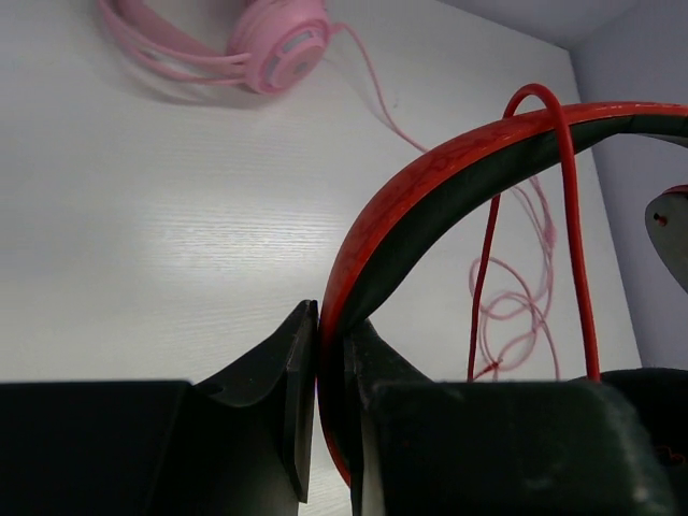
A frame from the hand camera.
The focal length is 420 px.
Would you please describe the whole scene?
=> A dark gripper is in the foreground, with a curved red band with a dark inner side and a loop of thin red cord at its tips. Behind it, a pair of pink headphones lies on a pale, plain surface, with its pink cable trailing into a loose tangle. A plain greyish area lies beyond the surface's edge.
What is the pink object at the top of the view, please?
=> It is a pair of pink headphones.
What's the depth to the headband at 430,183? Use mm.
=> 105 mm
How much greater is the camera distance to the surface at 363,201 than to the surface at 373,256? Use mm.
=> 371 mm
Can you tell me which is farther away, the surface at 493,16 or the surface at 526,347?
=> The surface at 493,16
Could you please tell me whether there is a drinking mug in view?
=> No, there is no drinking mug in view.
